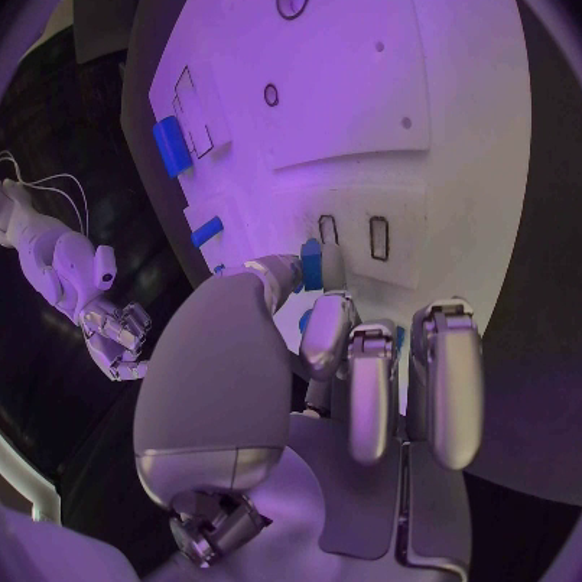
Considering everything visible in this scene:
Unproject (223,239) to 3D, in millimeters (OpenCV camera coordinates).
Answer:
(-87, -54, 242)

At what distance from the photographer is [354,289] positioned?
15.7 centimetres

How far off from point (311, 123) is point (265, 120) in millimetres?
38

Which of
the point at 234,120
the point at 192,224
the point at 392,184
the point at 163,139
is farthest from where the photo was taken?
the point at 192,224

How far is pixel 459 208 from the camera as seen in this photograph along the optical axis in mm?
76

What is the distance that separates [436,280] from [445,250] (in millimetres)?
19

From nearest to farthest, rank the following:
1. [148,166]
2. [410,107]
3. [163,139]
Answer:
[410,107] → [163,139] → [148,166]

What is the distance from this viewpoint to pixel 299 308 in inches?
9.05

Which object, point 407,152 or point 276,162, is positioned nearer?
point 407,152

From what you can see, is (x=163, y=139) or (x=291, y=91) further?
(x=163, y=139)

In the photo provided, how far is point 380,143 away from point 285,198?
0.082 m

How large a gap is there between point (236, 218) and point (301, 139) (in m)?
0.120

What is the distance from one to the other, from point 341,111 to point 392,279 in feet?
0.288

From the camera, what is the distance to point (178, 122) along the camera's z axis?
180 millimetres

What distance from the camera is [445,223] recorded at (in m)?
0.085

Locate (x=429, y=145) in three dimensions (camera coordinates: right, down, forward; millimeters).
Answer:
(66, -57, 71)

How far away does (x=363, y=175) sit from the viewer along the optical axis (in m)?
0.105

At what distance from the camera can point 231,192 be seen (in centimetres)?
19.8

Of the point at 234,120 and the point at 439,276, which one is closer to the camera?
the point at 439,276

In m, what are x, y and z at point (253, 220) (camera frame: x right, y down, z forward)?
(-0.039, -0.059, 0.199)

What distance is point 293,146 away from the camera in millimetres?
117

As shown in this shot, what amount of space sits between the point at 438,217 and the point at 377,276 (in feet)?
0.172

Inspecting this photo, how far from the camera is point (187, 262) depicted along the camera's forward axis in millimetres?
475
